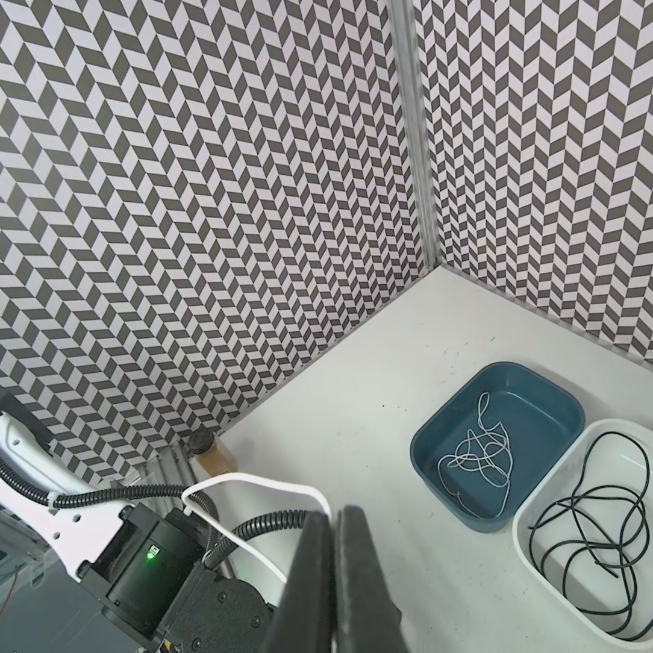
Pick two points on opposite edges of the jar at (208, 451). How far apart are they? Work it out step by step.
Real size: about 9.7 cm
Edge pixels: (192, 433), (228, 472)
Size in pixels = sqrt((228 - 192)^2 + (472 - 433)^2) = 53 px
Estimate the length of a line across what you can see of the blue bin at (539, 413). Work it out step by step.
Real size: about 24.7 cm
Edge pixels: (441, 501), (543, 377)
Size in pixels = sqrt((543 - 441)^2 + (501 - 377)^2) = 161 px
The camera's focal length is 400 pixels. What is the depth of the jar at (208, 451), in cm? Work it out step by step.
Distance from the camera = focal length * real size / size in pixels = 400 * 9.7 / 53 = 73.2 cm
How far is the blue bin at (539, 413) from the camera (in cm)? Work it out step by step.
Distance from the camera = focal length * real size / size in pixels = 400 * 24.7 / 161 = 61.4 cm
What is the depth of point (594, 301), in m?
0.704
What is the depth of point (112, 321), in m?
0.675
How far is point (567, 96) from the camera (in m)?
0.563
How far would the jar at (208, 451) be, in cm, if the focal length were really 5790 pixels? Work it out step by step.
Distance from the camera = focal length * real size / size in pixels = 5790 * 9.7 / 53 = 1059.7 cm
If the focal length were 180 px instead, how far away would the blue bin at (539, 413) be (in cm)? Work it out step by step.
Distance from the camera = focal length * real size / size in pixels = 180 * 24.7 / 161 = 27.6 cm
